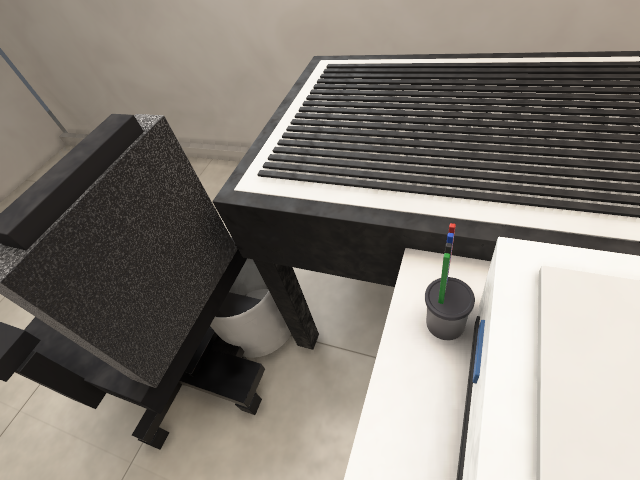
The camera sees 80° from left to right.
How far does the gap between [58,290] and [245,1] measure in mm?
1479

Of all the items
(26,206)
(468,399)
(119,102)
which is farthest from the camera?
(119,102)

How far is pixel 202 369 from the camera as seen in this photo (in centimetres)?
138.4

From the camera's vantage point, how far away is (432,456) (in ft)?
1.764

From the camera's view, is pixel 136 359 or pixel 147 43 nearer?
pixel 136 359

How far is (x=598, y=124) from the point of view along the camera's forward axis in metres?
0.816

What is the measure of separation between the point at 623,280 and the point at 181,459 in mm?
1401

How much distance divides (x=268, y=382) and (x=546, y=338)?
46.94 inches

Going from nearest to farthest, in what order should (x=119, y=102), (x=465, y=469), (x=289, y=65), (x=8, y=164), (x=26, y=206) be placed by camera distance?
(x=465, y=469)
(x=26, y=206)
(x=289, y=65)
(x=119, y=102)
(x=8, y=164)

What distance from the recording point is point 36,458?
1.405 meters

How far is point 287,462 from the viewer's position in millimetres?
1250

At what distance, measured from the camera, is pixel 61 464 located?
4.510 feet

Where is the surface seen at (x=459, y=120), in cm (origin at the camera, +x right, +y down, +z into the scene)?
(32.9, -28.2, 89.6)

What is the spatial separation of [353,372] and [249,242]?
28.03 inches

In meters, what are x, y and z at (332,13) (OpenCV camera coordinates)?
(0.051, -0.921, 1.545)

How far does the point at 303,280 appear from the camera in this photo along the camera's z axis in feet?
5.594

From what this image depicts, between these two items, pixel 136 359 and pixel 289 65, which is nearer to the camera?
pixel 136 359

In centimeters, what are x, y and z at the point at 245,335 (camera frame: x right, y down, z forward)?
(-26.5, 33.9, 134.9)

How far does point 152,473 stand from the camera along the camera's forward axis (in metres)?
1.301

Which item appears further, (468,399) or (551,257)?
(468,399)

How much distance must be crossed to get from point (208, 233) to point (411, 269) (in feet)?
1.840

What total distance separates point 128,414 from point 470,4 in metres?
1.976

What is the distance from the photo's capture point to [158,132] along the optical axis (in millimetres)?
811
